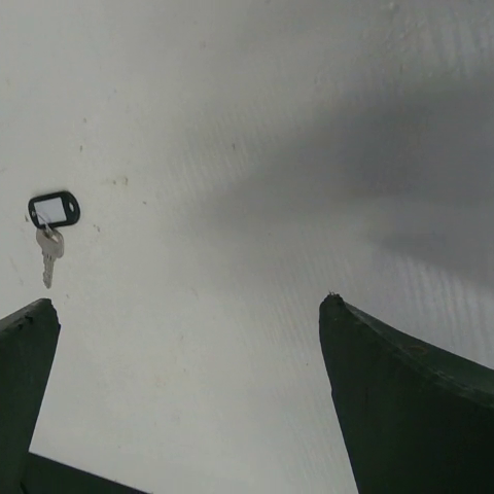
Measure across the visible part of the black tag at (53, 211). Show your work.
Physical span ≈ 2.1 cm
Edges: (51, 194), (56, 226)
Span in the image = sqrt((56 - 51)^2 + (226 - 194)^2) = 32 px
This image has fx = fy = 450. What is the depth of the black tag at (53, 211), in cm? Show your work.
Distance from the camera = focal length * physical span / span in the image = 450 * 2.1 / 32 = 29.5 cm
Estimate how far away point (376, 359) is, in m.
0.101
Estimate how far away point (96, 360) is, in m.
0.323
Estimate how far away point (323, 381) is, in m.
0.212
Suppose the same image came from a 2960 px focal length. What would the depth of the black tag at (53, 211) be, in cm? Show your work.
Distance from the camera = focal length * physical span / span in the image = 2960 * 2.1 / 32 = 194.2 cm
